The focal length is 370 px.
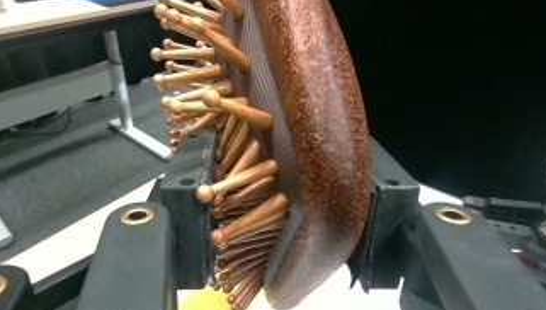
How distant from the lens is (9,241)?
1.282 meters

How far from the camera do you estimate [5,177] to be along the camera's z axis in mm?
1604

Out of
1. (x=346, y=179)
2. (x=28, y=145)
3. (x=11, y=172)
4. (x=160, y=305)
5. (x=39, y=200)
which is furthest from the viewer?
(x=28, y=145)

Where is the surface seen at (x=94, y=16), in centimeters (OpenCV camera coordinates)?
(-53.7, -41.7, 109.1)

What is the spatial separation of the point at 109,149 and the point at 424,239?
6.560ft

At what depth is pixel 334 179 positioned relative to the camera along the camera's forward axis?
73mm

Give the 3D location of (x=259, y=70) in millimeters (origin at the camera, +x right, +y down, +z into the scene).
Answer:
(-3, -20, 88)

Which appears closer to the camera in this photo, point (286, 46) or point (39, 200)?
point (286, 46)

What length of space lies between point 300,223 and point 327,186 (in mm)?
12

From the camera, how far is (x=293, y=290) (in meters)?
0.095

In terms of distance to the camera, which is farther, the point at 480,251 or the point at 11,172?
the point at 11,172

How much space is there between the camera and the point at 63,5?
3.907ft

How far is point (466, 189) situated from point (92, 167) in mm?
1604

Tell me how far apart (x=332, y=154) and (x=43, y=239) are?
155.8 cm

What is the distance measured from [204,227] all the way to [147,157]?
1.850 m

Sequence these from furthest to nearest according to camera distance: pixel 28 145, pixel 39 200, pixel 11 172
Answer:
pixel 28 145 > pixel 11 172 > pixel 39 200

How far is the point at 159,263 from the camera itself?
0.197 ft

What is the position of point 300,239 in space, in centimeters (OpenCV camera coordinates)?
(0.6, 1.9, 8.1)

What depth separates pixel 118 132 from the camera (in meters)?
2.018

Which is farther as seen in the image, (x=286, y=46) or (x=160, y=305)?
(x=286, y=46)

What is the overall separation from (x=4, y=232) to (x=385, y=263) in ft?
5.238

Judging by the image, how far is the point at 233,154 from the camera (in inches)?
3.83

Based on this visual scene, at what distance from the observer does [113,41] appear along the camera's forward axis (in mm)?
1689
